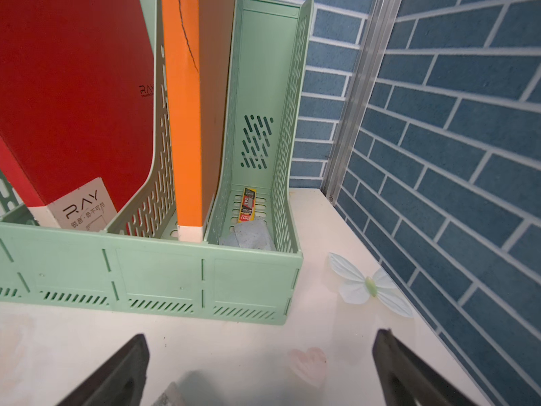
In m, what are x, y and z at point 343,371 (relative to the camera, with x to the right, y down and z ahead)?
(0.066, 0.145, 0.211)

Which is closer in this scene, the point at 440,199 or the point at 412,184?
the point at 440,199

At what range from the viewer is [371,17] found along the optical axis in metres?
0.418

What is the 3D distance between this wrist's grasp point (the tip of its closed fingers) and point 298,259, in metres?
0.107

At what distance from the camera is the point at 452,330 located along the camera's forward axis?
0.304 m

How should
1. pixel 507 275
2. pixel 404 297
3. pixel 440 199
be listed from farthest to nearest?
pixel 440 199 > pixel 404 297 > pixel 507 275

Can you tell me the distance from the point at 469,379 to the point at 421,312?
12.0cm

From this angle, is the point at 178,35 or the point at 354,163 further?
the point at 354,163

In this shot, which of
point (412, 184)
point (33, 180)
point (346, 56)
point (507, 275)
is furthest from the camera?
point (346, 56)

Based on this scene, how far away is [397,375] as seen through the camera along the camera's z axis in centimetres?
7.9

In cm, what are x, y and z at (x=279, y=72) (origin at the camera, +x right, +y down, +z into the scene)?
(1.4, -19.6, 37.4)

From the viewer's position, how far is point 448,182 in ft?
1.035

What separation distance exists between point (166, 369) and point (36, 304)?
147mm

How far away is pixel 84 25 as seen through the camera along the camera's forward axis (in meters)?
0.207

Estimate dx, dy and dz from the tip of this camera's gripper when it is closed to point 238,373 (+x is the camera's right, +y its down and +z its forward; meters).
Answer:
(-0.021, 0.084, 0.098)

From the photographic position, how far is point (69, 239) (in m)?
0.174

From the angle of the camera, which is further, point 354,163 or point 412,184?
point 354,163

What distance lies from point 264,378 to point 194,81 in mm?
221

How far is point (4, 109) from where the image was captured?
0.477ft

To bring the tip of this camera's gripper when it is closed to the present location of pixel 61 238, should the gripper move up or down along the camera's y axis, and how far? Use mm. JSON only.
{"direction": "up", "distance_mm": 26}

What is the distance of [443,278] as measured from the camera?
31.3 centimetres

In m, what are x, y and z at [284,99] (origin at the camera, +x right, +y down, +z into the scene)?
(0.022, -0.163, 0.394)

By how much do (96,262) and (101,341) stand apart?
0.067m

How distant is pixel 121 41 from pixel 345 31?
36.8cm

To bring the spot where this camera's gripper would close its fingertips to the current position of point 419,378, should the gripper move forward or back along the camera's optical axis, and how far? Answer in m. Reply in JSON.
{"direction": "back", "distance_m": 0.024}

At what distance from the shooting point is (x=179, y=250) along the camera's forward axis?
188 millimetres

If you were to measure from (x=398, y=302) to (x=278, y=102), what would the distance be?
12.88 inches
